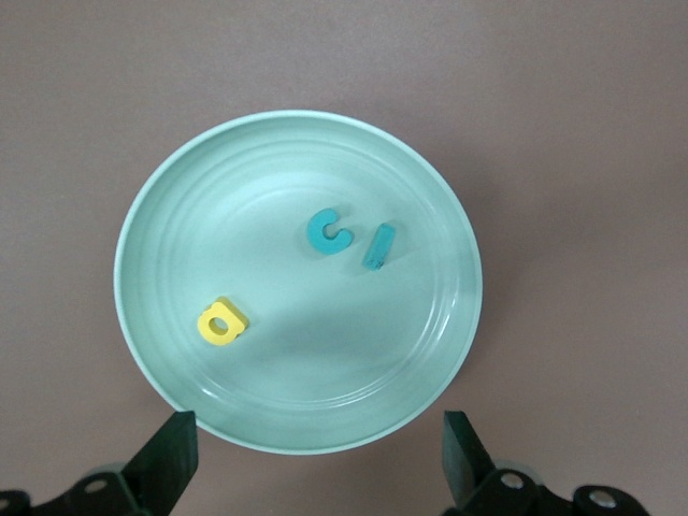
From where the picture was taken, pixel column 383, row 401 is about 25.7 cm away.
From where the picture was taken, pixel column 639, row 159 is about 23.9 cm away.
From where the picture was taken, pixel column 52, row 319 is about 25.1 cm away.
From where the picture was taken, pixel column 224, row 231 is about 23.7 cm away.
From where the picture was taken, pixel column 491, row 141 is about 23.3 cm away.
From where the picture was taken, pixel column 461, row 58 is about 22.1 cm away.
